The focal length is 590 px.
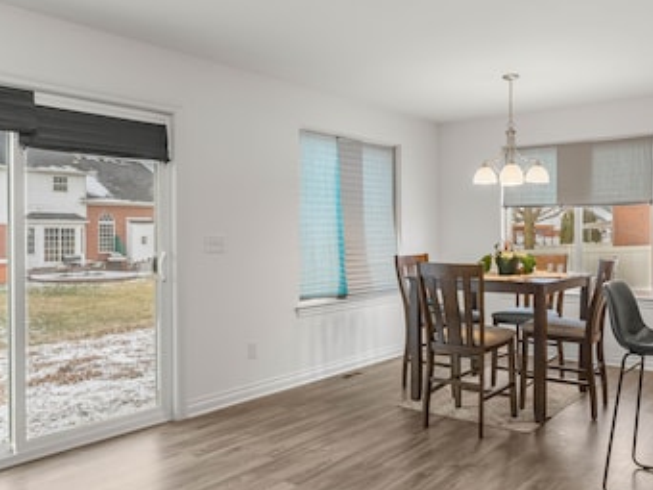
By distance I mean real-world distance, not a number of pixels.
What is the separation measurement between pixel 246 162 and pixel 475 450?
2.64m

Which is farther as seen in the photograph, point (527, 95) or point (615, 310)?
point (527, 95)

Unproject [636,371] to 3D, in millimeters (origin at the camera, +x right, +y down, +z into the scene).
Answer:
(2817, 1149, 5131)

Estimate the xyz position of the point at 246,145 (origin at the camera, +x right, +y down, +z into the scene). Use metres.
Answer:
(-0.59, -0.76, 4.60)

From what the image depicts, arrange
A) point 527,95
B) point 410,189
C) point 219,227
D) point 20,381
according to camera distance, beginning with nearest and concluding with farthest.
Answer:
point 20,381 < point 219,227 < point 527,95 < point 410,189

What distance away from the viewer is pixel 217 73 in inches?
174

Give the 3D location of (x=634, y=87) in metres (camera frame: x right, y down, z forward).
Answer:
(2.64, -1.35, 4.85)

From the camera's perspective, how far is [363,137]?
569cm

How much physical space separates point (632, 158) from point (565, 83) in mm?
1162

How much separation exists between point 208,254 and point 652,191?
13.0ft

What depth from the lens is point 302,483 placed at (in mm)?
2972

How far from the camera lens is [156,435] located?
3.84 meters

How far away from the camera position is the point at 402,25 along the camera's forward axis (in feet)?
11.7

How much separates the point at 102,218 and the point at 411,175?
3370 millimetres

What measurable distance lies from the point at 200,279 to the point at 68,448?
1.30 meters

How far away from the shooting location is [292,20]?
3517mm

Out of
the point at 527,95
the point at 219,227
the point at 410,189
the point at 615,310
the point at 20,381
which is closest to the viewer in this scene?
the point at 615,310

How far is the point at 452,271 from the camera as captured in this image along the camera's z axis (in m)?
3.62

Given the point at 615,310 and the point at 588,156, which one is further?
the point at 588,156

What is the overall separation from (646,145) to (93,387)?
4980mm

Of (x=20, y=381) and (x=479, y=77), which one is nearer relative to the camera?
(x=20, y=381)

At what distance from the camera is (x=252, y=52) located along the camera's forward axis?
4.15 m

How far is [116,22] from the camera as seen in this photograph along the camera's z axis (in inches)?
142
